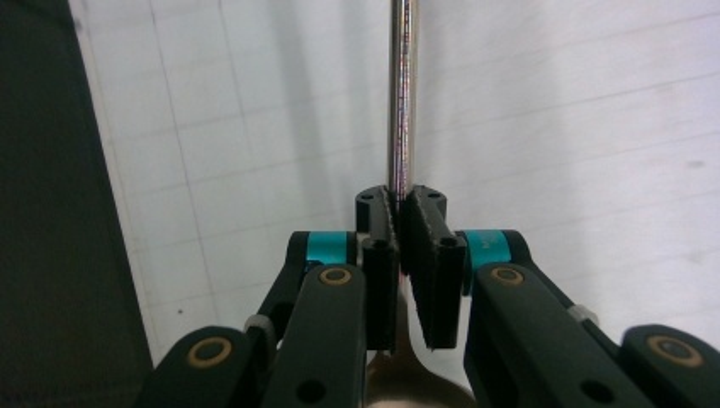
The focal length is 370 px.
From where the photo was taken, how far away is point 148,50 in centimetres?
12.6

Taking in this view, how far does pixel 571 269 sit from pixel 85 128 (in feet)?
0.587

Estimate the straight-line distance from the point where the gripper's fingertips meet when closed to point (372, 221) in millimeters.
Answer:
29

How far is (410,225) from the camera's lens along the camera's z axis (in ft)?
0.305

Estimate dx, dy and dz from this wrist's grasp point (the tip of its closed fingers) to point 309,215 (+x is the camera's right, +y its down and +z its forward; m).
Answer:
(-0.026, -0.003, 0.015)

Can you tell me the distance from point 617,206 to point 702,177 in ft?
0.096

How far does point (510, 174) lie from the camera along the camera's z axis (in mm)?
123

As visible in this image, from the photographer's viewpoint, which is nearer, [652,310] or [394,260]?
[394,260]

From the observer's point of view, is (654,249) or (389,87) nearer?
(389,87)

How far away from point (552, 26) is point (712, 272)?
98 mm

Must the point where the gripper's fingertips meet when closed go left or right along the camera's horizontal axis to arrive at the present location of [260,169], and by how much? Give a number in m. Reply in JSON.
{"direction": "left", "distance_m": 0.043}

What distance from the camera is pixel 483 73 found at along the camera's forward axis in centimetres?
12.3

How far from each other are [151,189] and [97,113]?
0.033 m

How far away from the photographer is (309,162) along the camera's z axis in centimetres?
12.6

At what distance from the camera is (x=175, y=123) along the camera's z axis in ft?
0.417

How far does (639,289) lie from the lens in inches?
4.86

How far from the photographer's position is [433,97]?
0.123 metres

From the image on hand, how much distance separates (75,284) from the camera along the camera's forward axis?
0.447ft

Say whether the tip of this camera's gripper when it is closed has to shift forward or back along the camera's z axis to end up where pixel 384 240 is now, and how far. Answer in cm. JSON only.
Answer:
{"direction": "back", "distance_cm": 3.5}

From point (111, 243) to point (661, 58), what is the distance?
0.202m

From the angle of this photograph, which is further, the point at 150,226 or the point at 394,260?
the point at 150,226

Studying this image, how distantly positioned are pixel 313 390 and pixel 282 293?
0.101ft

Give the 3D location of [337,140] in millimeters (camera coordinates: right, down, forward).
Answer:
(-8, -21, 125)

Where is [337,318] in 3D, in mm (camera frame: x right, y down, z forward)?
(-3, 18, 57)

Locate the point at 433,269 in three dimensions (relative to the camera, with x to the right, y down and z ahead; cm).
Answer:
(1.5, 1.3, 7.4)
